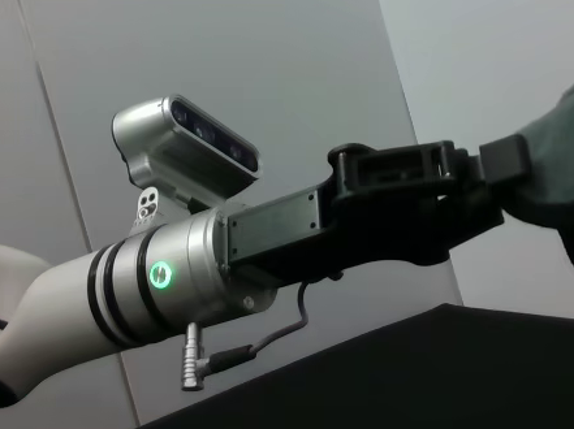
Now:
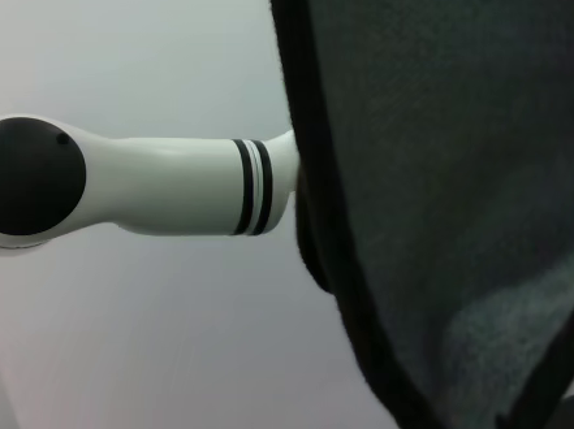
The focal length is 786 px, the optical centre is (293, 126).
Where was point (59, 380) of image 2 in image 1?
out of view
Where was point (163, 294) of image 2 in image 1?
out of view
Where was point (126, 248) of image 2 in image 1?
out of view
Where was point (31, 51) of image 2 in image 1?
out of view
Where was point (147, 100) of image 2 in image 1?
out of view
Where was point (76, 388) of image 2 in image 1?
out of view
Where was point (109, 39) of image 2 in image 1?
out of view
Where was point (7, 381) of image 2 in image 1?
out of view
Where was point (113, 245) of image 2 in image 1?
out of view
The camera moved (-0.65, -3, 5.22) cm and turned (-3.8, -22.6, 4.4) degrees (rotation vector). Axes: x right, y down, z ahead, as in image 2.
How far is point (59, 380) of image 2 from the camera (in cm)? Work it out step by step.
Same point in image 1: out of view, so can't triangulate
Depth by eye ≈ 67.4 cm
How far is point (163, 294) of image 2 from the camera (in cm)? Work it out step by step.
Same point in image 1: out of view, so can't triangulate
Depth by eye ≈ 67.8 cm
